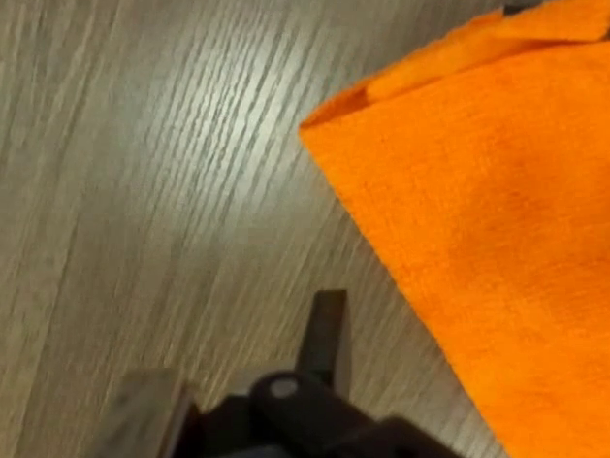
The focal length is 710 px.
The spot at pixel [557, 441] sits 0.22 m from the camera.
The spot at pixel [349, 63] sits 0.21 m from the camera.
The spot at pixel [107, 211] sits 0.25 m from the camera.
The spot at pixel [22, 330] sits 0.28 m from the camera.
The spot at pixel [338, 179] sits 0.21 m from the camera.
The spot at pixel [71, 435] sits 0.29 m from the camera.
